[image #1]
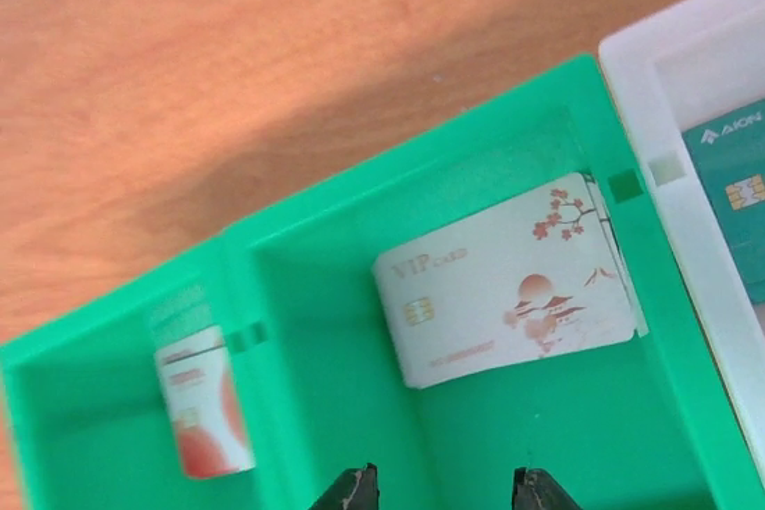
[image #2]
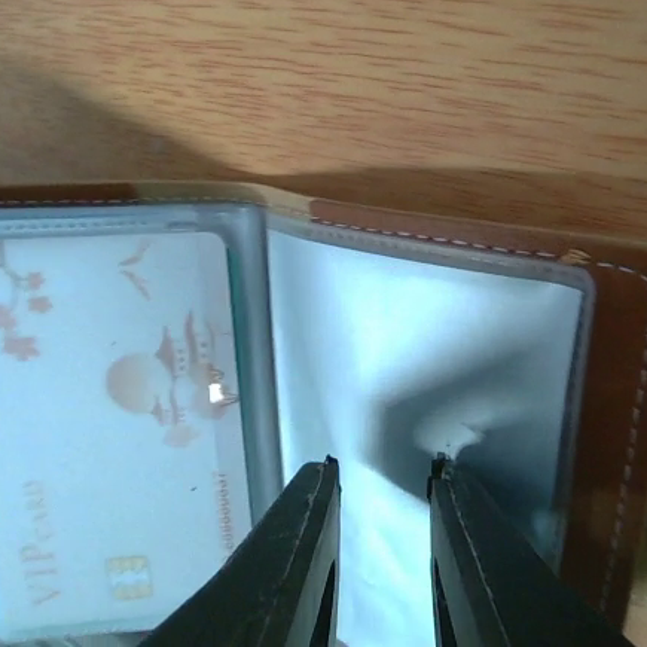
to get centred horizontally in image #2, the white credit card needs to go right.
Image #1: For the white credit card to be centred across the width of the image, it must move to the left.
